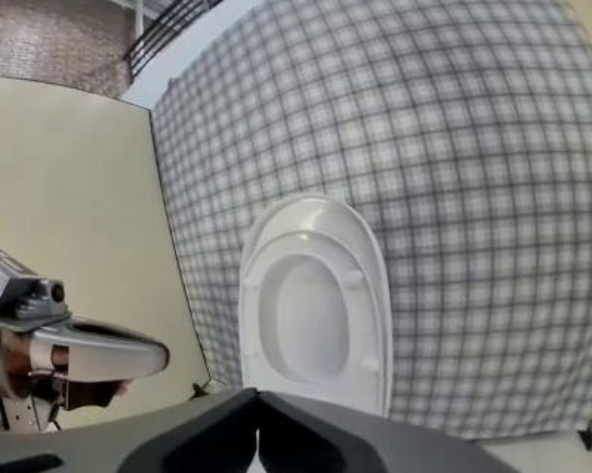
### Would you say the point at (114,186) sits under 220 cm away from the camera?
Yes.

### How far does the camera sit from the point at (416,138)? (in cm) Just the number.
59.2

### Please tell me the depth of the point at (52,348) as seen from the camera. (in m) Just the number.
0.082

